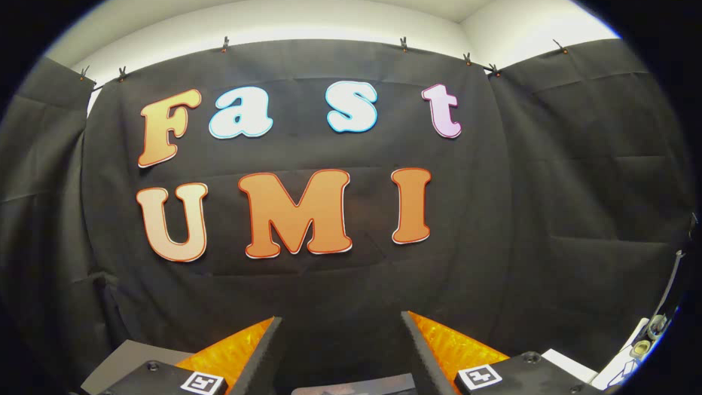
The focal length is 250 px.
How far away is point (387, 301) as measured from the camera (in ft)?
2.760

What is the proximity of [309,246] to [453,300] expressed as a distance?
677 millimetres

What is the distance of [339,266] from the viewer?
2.641 feet

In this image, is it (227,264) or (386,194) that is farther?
(386,194)

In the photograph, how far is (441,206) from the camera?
36.39 inches

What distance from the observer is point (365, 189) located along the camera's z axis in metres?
0.845

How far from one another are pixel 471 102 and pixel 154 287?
5.522 ft

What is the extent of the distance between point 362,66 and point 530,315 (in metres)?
1.560

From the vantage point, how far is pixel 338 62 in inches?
35.85

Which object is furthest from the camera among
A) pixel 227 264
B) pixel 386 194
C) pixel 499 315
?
pixel 499 315

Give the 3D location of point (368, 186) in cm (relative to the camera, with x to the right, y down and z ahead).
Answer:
(6.1, -4.4, 84.9)

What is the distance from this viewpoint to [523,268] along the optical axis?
0.938 m

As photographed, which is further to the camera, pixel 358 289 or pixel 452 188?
pixel 452 188

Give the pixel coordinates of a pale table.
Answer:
(567,364)

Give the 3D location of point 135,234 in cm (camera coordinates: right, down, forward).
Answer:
(-81.9, 13.0, 66.2)

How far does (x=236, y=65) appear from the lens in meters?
0.814

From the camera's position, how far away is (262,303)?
29.26 inches

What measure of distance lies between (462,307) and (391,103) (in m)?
1.051
